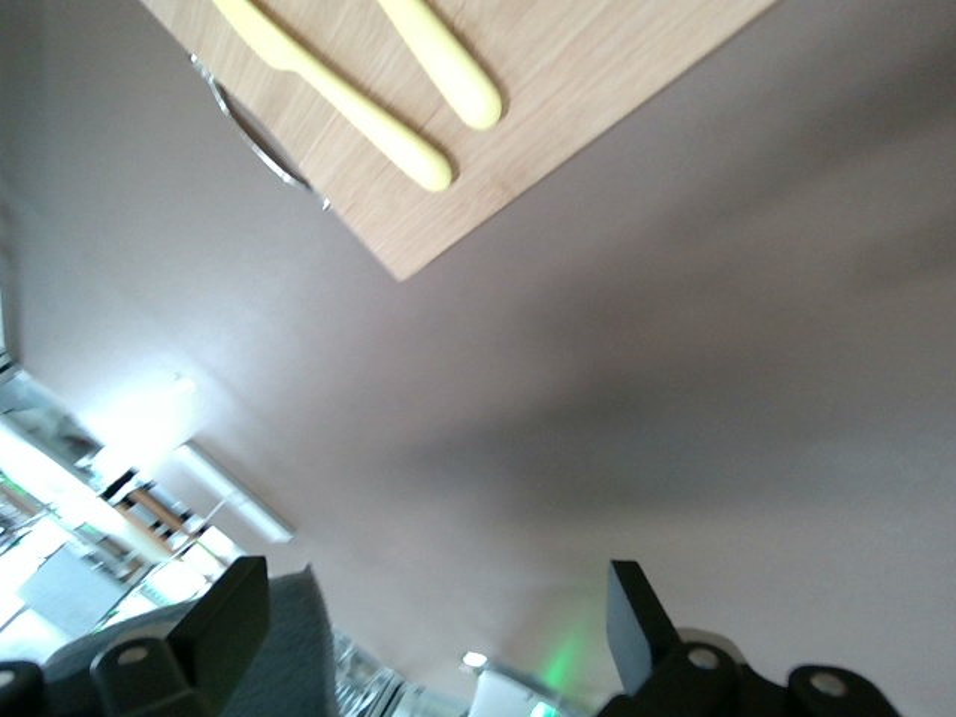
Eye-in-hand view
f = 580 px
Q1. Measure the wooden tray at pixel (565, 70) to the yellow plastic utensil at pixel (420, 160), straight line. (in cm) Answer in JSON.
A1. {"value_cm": 8.3}

